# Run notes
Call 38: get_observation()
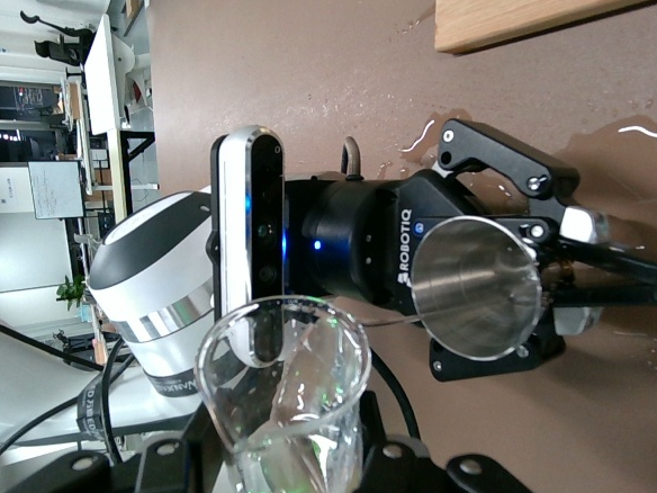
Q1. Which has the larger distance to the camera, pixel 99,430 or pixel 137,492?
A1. pixel 99,430

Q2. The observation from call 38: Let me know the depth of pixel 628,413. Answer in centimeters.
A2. approx. 23.0 cm

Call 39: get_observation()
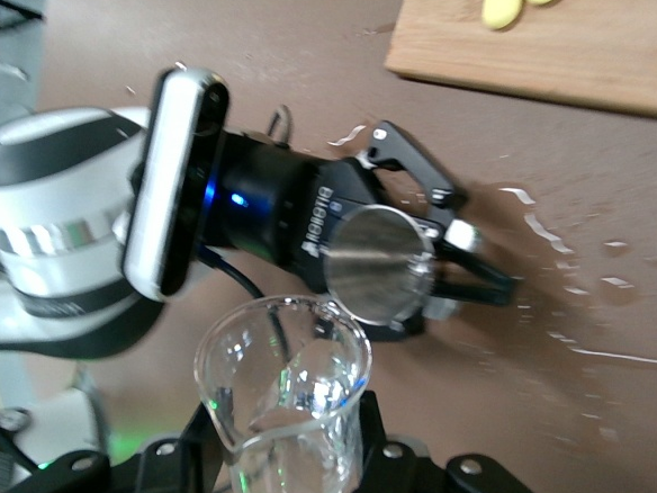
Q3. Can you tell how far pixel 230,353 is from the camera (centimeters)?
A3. approx. 15.1 cm

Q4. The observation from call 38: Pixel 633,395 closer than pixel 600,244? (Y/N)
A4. N

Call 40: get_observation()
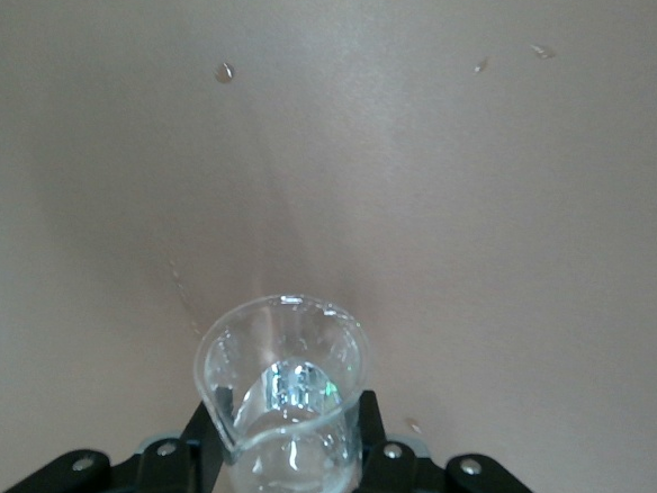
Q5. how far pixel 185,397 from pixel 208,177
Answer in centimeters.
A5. approx. 10.7 cm

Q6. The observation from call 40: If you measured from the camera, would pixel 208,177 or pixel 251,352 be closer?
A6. pixel 251,352

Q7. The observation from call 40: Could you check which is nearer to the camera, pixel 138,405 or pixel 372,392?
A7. pixel 372,392

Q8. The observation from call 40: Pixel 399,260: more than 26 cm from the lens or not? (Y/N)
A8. N

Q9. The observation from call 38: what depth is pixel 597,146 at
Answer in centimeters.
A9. approx. 23.2 cm

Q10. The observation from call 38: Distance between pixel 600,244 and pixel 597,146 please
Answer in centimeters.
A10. approx. 10.3 cm

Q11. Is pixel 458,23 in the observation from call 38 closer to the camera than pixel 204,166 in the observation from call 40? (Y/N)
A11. N

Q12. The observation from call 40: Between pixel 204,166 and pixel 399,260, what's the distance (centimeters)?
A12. approx. 10.6 cm

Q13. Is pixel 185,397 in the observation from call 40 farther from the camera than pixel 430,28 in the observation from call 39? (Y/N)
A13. N

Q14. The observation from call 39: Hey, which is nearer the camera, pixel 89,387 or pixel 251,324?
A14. pixel 251,324

